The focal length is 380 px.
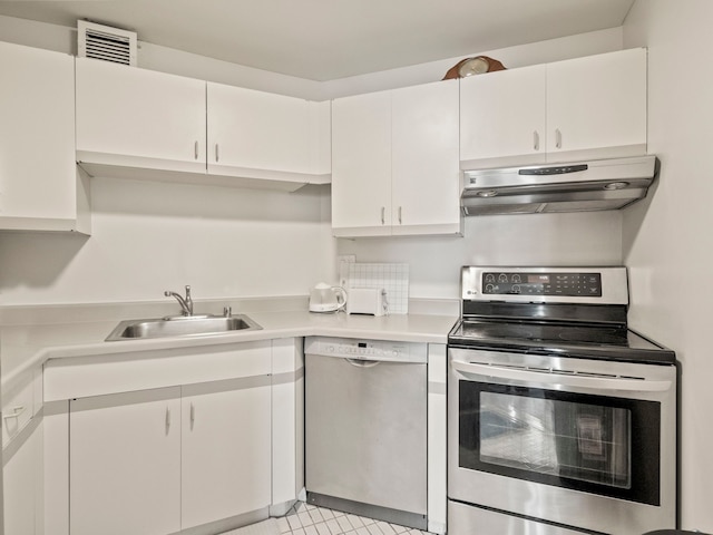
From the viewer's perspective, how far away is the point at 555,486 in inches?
57.8

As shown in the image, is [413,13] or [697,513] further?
[413,13]

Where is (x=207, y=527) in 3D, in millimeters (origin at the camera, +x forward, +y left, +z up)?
(1724, 666, -1166)

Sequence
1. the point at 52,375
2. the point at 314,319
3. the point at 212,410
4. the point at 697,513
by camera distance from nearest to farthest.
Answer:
the point at 697,513 < the point at 52,375 < the point at 212,410 < the point at 314,319

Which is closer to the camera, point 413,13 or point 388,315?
point 413,13

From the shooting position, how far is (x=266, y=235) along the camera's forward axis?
2414 millimetres

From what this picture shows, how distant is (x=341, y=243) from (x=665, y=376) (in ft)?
5.72

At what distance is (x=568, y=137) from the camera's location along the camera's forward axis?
176 centimetres

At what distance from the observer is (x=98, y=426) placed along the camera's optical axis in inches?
59.3

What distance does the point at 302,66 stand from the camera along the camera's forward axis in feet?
7.75

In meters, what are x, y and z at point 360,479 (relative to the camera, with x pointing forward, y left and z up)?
(1.81, -0.02, -1.00)

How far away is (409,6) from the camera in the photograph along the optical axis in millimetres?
1811

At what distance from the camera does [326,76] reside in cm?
248

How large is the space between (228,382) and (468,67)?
1986 millimetres

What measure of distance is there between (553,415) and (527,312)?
2.03 ft

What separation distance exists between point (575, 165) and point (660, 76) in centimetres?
46

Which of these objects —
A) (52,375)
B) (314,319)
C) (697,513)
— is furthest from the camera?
(314,319)

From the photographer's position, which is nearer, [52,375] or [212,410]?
[52,375]

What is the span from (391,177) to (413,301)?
0.75m

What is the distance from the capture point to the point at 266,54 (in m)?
2.23

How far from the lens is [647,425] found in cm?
134

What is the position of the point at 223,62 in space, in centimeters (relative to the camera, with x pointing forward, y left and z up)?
(231, 80, 123)

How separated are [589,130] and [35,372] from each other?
240 centimetres
